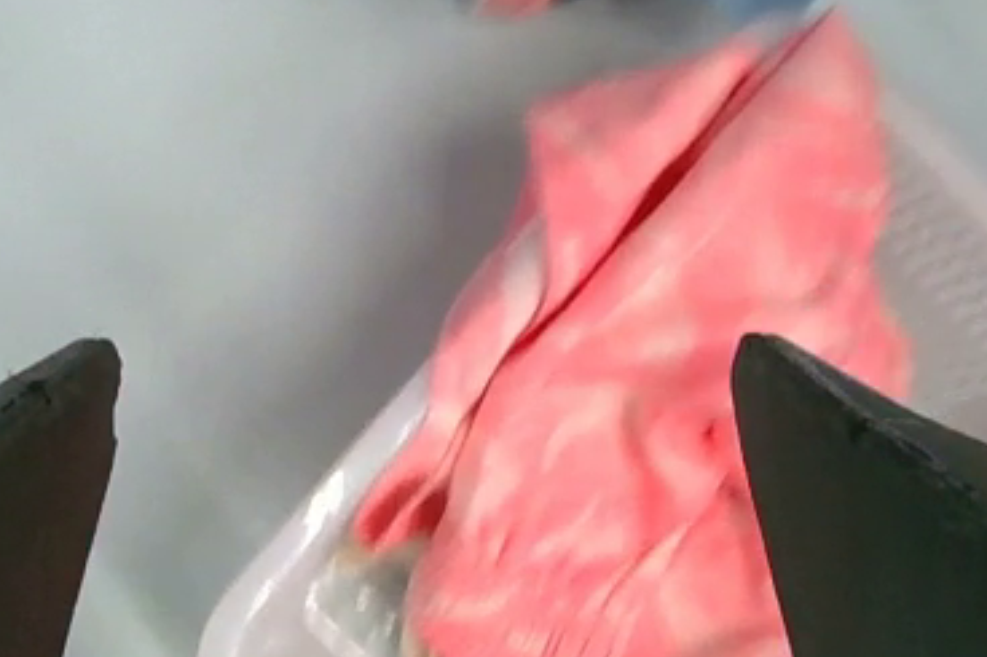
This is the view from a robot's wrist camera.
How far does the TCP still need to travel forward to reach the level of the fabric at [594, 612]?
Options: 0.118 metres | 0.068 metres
0.068 metres
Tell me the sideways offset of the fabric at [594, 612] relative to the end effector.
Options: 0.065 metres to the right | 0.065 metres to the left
0.065 metres to the right
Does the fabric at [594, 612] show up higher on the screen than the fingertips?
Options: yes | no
no
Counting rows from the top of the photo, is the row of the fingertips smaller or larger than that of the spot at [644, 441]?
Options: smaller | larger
smaller
